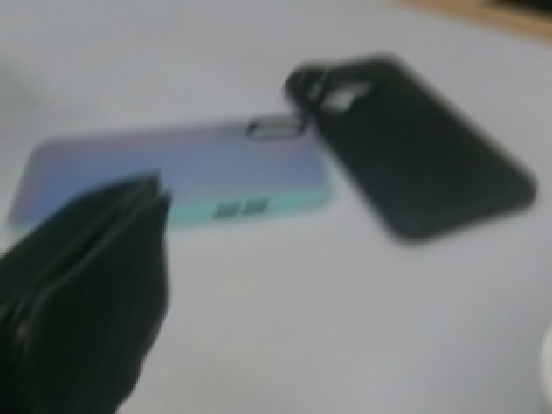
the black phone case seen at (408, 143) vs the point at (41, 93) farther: the point at (41, 93)
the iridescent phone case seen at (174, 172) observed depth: 12.6 in
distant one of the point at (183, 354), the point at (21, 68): the point at (21, 68)
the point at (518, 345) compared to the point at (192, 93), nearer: the point at (518, 345)
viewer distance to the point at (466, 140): 12.4 in
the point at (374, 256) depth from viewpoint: 10.6 in
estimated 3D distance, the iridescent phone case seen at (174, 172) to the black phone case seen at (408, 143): 4.7 in
